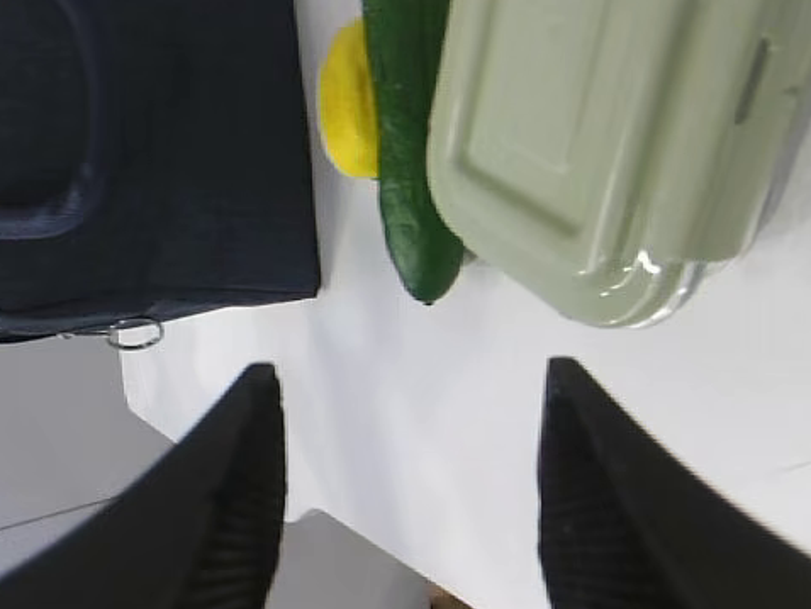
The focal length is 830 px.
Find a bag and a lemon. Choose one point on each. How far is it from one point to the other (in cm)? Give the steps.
Bag: at (87, 50), depth ≈ 34.0 cm
Lemon: at (346, 92), depth ≈ 34.4 cm
Offset across the image ≈ 10.6 cm
Depth offset = 34.4 − 34.0 = 0.4 cm
Distance = √(offset across the image² + depth offset²) = √(10.6² + 0.4²) = 10.6 cm
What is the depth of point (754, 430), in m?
0.25
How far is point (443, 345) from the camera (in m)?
0.38
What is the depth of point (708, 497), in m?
0.08
